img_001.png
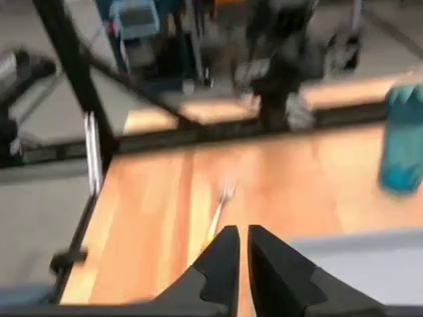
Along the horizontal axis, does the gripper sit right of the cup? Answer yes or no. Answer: No
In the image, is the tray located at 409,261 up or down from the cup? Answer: Down
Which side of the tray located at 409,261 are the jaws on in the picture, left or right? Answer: Left
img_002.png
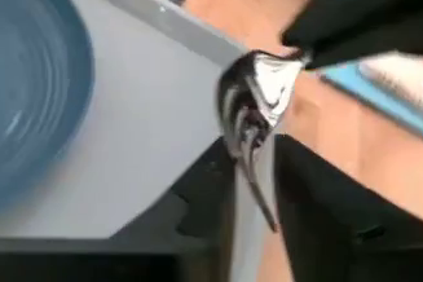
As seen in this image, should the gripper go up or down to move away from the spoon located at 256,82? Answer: Down
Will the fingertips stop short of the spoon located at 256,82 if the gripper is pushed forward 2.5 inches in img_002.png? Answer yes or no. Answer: No
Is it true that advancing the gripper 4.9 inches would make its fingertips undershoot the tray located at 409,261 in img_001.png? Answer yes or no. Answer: Yes
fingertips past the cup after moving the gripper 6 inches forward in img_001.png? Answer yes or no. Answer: No
